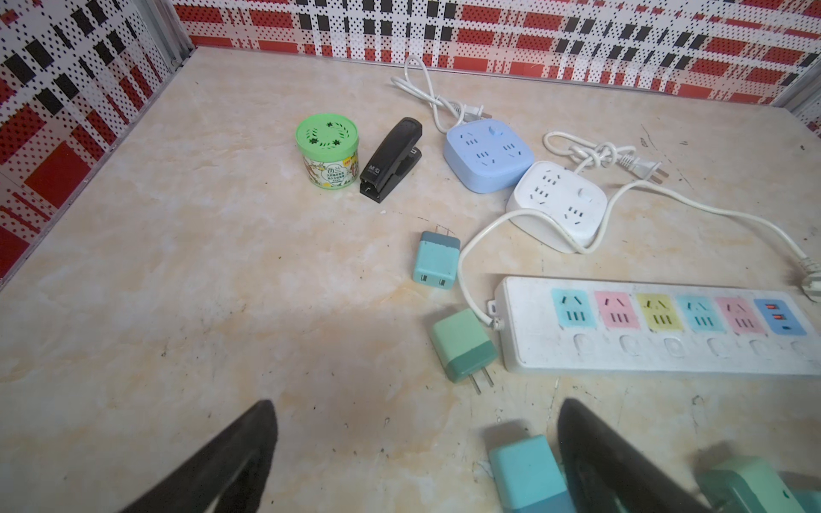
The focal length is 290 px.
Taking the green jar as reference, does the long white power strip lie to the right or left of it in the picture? right
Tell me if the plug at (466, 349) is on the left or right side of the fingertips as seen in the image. right
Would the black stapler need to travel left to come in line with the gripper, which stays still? no
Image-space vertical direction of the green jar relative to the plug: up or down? up
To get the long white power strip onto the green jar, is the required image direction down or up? up
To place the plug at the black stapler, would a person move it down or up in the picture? up
